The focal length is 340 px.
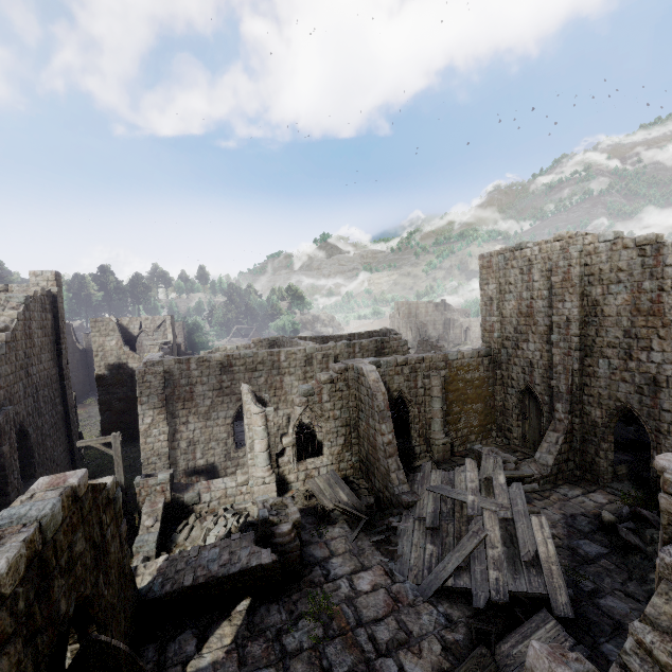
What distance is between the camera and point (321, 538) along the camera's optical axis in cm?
1318

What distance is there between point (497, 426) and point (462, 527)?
1103cm

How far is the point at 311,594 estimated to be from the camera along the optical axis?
34.8ft

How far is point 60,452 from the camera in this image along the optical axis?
2039 centimetres

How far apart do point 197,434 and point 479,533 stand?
1458cm

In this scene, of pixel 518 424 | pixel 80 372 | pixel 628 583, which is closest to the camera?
pixel 628 583

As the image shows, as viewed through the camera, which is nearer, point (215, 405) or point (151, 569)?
point (151, 569)

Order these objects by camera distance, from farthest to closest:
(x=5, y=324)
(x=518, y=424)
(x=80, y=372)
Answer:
(x=80, y=372) > (x=518, y=424) > (x=5, y=324)

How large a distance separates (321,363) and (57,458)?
16.4 meters

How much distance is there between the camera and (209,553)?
35.4ft

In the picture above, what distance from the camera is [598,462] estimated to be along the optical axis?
52.8ft

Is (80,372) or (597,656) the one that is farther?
(80,372)

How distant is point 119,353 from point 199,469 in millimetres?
16141

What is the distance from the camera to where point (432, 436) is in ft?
63.6

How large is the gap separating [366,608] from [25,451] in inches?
693

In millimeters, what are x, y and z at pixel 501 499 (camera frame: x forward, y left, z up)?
(12511, -6122, -6075)

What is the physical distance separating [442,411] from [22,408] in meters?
21.3

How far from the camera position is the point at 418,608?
9.89 metres

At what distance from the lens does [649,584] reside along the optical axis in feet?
33.4

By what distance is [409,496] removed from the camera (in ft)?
45.9

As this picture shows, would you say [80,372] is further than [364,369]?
Yes

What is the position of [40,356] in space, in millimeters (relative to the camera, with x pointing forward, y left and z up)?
(18814, 16431, -1194)

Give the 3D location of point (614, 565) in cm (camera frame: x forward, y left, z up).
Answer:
(1112, -913, -756)
